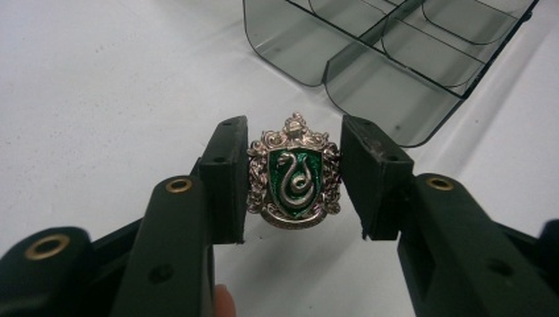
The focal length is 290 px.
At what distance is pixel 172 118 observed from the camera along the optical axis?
0.497ft

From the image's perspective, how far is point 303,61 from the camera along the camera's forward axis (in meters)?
0.183

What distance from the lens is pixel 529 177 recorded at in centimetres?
15.0

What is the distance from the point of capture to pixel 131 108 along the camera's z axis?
153 mm

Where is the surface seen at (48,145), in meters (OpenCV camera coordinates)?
(-0.112, -0.006, 0.137)

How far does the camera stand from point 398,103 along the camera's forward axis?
0.556ft

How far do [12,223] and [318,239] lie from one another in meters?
0.127

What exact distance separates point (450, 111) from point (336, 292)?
0.126 m

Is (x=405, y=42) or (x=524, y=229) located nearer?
(x=524, y=229)

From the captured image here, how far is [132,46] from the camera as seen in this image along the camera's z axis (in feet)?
0.585

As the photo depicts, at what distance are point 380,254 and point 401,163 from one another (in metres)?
0.065

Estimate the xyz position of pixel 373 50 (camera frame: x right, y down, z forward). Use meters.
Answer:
(0.064, -0.073, 0.193)

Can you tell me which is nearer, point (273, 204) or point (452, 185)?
point (452, 185)

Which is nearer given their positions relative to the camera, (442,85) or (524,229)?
(524,229)

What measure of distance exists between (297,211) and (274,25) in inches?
5.95

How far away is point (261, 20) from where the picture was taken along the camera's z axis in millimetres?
202

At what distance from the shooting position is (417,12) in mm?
222

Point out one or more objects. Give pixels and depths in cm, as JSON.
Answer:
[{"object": "crest badge", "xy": [294, 173], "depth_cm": 9.6}]
